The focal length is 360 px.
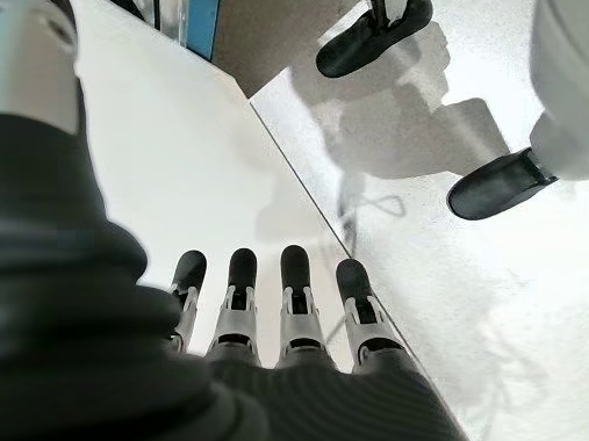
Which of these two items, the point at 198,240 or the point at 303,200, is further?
the point at 303,200

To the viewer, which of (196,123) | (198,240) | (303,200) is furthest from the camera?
(303,200)

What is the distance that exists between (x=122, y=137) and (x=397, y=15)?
45.9 cm

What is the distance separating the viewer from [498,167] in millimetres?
533

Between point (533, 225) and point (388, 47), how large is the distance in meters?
0.33

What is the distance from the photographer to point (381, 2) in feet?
1.57

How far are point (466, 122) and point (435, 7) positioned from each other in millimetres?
183

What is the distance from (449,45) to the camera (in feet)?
1.82

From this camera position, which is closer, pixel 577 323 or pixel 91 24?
pixel 91 24

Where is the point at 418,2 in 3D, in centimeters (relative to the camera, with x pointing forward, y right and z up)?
(55.1, 18.4, 32.7)

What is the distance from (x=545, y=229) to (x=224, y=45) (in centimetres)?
59.9

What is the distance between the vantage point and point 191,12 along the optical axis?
17.13 inches

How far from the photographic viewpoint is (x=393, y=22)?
0.54 metres

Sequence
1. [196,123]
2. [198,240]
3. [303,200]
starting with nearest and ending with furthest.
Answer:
[198,240], [196,123], [303,200]

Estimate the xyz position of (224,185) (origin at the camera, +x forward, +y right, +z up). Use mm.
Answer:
(346, -69, 35)

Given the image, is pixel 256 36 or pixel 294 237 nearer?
pixel 294 237

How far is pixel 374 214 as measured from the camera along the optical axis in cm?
59.4

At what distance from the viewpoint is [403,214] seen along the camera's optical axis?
0.58 m

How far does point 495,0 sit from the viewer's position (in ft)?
1.76

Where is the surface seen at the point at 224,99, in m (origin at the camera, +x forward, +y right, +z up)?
(0.489, -0.098, 0.171)

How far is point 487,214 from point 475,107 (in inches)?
6.03

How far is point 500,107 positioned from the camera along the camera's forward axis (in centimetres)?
53.8

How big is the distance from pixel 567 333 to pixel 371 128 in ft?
1.21
